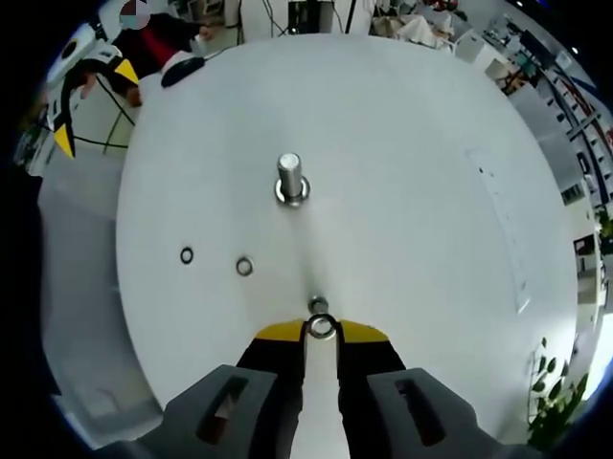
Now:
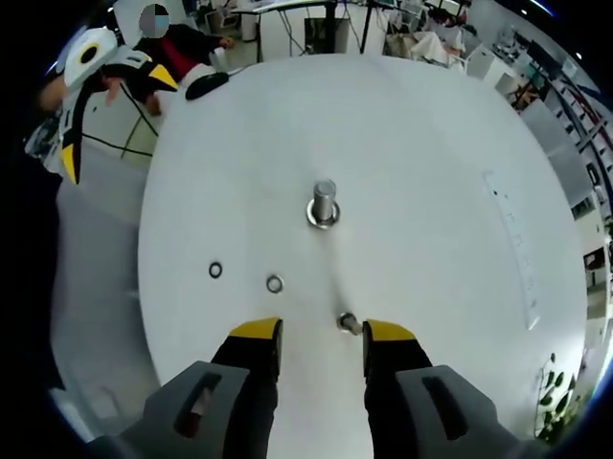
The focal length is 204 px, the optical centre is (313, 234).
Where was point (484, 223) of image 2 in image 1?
[470, 201]
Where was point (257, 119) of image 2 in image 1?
[230, 100]
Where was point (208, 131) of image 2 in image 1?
[182, 116]
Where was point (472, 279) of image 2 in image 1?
[458, 260]
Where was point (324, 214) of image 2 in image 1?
[292, 190]
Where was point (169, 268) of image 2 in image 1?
[144, 256]
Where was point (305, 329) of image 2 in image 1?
[277, 313]
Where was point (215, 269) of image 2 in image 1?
[187, 254]
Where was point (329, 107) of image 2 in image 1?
[304, 84]
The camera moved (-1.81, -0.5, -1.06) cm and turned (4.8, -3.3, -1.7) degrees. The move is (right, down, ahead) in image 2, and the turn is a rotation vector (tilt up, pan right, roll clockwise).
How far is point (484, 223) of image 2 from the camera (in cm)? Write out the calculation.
Match in image 1: (470, 201)
Lens distortion: too large to triangulate
Depth ≈ 22.5 cm
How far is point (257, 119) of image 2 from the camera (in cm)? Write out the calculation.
Match in image 1: (230, 100)
Lens distortion: too large to triangulate
Depth ≈ 28.4 cm
